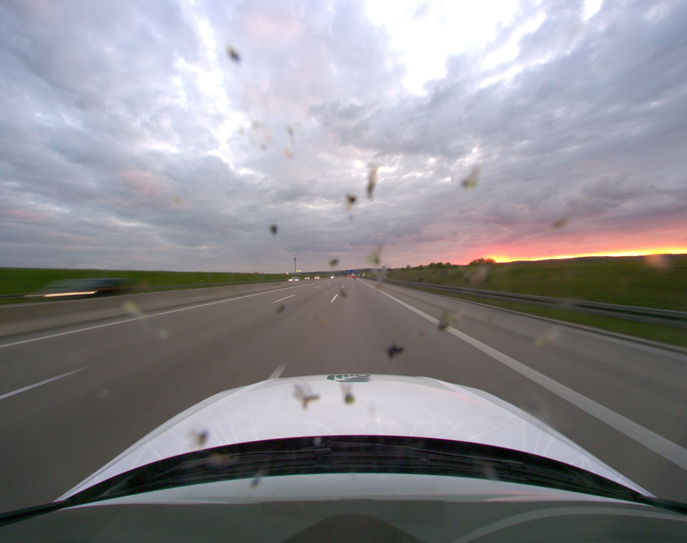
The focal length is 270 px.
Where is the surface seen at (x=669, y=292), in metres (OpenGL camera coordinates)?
(9.39, -0.60, -7.62)

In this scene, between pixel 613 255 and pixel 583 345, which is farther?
pixel 613 255

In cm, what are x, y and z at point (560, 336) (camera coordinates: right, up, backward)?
(492, -146, -601)

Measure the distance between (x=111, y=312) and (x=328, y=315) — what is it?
8.59 meters

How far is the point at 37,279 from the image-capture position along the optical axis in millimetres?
28795

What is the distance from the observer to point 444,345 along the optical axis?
5466mm

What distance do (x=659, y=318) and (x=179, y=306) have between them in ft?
57.2

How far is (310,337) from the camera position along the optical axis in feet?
21.3

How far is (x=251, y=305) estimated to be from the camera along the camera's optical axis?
559 inches

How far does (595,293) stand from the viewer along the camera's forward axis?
384 inches

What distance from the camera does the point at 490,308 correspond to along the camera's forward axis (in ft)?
36.4

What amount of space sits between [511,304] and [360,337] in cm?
823

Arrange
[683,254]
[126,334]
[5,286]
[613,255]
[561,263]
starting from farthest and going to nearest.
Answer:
1. [5,286]
2. [561,263]
3. [613,255]
4. [683,254]
5. [126,334]

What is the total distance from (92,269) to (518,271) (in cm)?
4959

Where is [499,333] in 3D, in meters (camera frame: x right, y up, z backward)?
(3.81, -1.50, -6.50)

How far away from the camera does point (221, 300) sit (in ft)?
56.4

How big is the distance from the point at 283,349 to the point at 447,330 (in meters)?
4.17

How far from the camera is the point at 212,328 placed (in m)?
7.94

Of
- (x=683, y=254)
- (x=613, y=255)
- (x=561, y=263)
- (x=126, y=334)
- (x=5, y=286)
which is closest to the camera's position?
(x=126, y=334)

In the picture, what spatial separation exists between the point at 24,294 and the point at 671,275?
130ft

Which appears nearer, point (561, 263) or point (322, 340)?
point (322, 340)

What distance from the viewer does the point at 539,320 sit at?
8039 millimetres

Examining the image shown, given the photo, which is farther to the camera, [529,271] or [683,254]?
[529,271]
